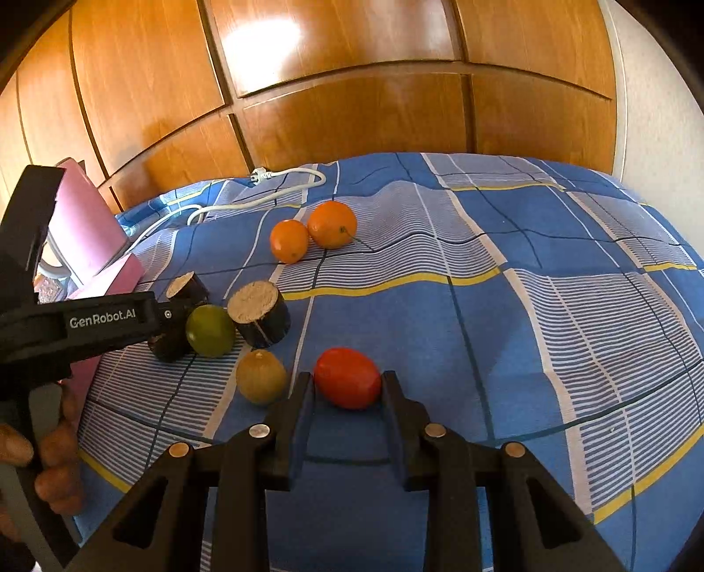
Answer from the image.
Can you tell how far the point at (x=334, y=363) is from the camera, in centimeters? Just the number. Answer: 11.5
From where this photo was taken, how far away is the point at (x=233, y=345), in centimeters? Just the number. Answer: 16.1
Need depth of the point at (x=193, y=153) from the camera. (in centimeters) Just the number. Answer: 39.4
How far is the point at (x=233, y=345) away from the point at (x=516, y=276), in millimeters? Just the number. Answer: 189
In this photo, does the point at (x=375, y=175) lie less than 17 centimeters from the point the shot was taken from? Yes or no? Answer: No
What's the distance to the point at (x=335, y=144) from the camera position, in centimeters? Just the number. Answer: 39.4
